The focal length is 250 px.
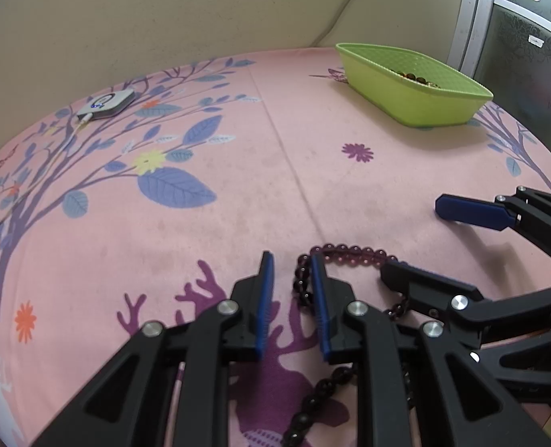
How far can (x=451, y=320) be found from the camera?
0.238ft

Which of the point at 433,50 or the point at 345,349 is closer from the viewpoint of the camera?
the point at 345,349

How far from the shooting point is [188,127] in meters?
0.219

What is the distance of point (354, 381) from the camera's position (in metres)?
0.094

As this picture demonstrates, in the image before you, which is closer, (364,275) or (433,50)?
(364,275)

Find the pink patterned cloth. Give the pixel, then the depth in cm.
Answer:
[247, 207], 15.6 cm

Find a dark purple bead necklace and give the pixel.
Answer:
(352, 252)

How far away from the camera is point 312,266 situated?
0.115 meters

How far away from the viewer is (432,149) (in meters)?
0.195

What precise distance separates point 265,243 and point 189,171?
0.088 m

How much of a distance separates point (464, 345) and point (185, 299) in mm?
127

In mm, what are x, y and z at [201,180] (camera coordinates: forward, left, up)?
(172, 54, 31)

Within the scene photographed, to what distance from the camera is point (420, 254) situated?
131 mm

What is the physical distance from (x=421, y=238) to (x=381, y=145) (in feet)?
0.320

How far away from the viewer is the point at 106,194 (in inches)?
6.56

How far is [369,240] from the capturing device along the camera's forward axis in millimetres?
139

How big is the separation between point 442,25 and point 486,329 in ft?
2.226

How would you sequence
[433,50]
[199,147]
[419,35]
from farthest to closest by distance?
[433,50], [419,35], [199,147]

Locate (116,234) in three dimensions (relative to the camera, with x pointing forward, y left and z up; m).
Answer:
(0.144, 0.109, -0.009)
